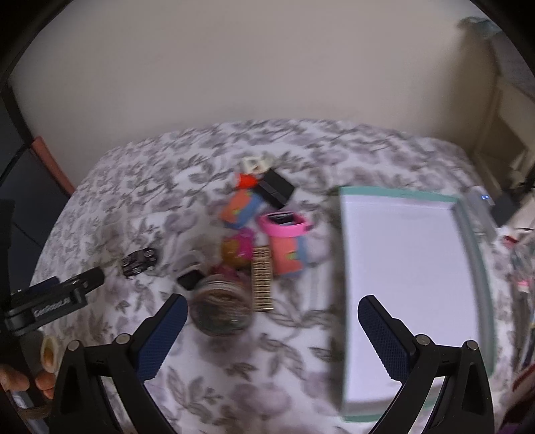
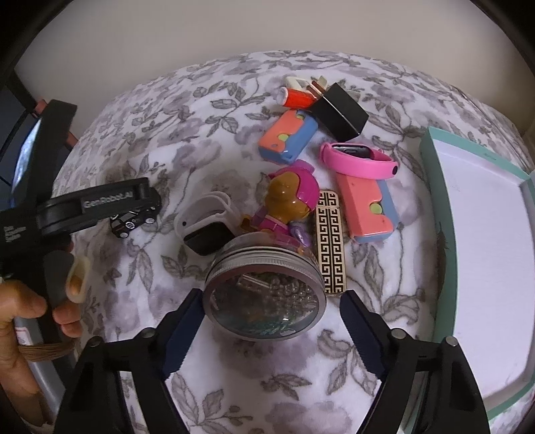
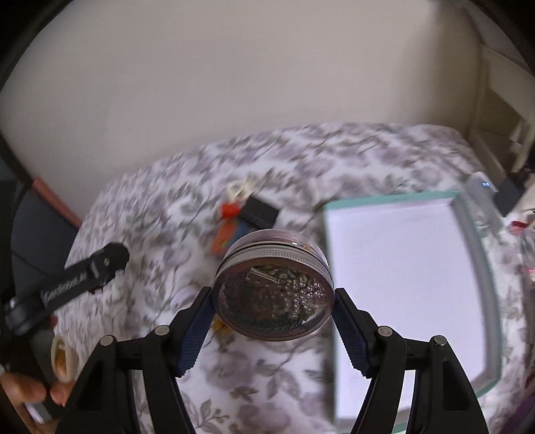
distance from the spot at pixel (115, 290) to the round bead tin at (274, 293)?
about 41.2 centimeters
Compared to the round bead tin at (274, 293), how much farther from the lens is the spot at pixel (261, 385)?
about 9.6 centimeters
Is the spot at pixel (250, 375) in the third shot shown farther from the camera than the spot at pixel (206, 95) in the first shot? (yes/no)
no
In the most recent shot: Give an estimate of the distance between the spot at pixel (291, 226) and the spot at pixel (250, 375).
about 21.1 centimeters
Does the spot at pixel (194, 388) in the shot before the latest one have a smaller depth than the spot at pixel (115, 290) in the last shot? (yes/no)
yes
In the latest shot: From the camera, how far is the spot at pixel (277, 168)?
about 36.8 centimeters
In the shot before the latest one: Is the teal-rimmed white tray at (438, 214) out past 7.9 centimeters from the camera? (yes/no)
yes
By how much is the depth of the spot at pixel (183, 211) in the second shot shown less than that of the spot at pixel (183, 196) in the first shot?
18.1 centimeters
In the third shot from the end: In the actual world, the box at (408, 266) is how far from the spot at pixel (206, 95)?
about 58.5 centimeters
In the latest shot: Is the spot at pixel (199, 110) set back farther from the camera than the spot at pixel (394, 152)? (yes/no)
yes
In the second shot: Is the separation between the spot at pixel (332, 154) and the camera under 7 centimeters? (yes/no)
no
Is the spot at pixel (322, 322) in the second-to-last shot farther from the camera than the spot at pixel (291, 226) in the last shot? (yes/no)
no
